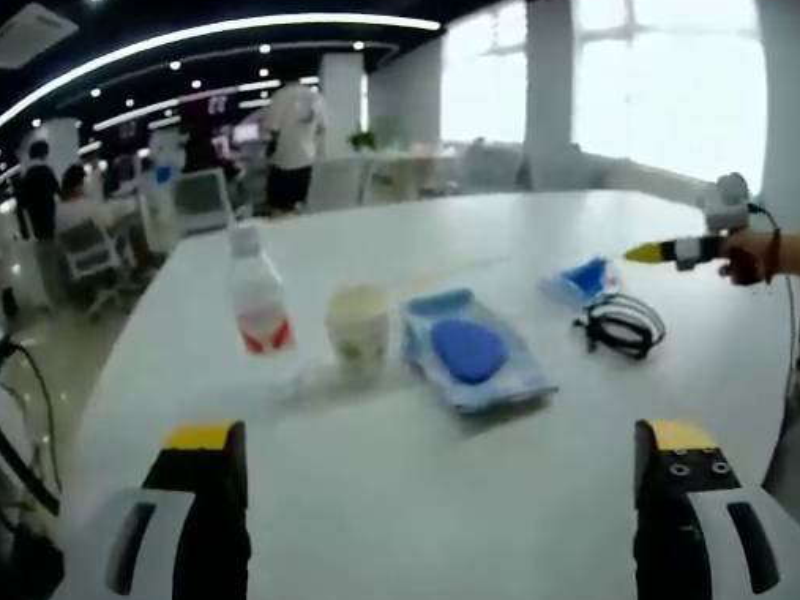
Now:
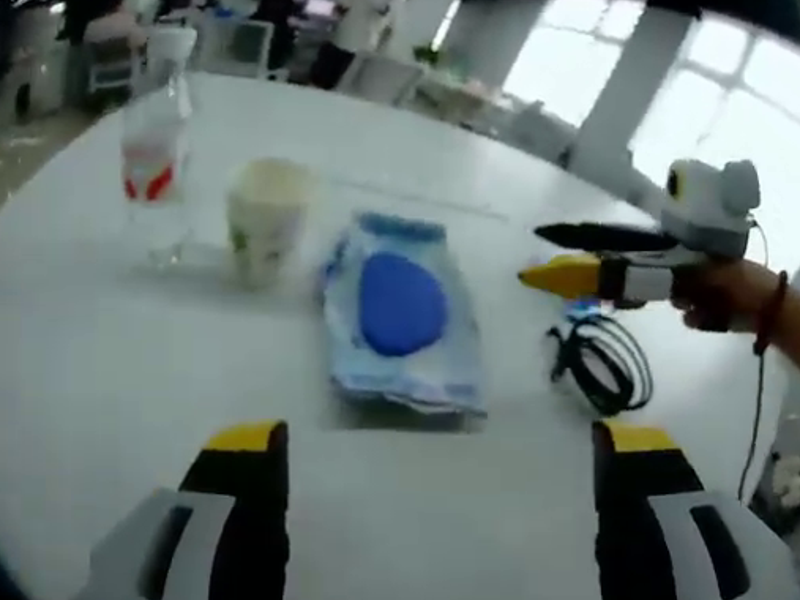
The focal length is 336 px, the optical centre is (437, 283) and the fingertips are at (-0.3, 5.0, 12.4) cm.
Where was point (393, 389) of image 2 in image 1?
[495, 396]
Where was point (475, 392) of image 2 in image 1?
[544, 378]
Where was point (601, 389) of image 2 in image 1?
[628, 343]
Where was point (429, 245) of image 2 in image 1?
[465, 304]
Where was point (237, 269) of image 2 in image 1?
[351, 372]
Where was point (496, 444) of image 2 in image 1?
[571, 405]
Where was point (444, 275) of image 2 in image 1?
[485, 319]
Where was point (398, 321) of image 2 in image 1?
[475, 359]
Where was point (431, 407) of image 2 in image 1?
[521, 396]
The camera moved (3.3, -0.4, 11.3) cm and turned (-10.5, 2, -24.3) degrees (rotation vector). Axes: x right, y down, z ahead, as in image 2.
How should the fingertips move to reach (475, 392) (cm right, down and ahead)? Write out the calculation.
In image 1: (544, 378)
Lens distortion: too large to triangulate
Depth ≈ 21.5 cm
Right of the camera ≈ 2.5 cm
Down from the camera ≈ 7.3 cm
From the fingertips = (right, down, depth) − fingertips = (2.5, 7.3, 21.5) − (-0.3, 5.0, 12.4) = (2.8, 2.3, 9.1) cm
Between the fingers? no
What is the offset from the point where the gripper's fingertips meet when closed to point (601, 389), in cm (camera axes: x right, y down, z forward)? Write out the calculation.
In image 1: (628, 343)
Lens distortion: too large to triangulate
Depth ≈ 26.2 cm
Right of the camera ≈ 14.6 cm
Down from the camera ≈ 9.4 cm
From the fingertips = (right, down, depth) − fingertips = (14.6, 9.4, 26.2) − (-0.3, 5.0, 12.4) = (14.9, 4.4, 13.8) cm
Between the fingers? no
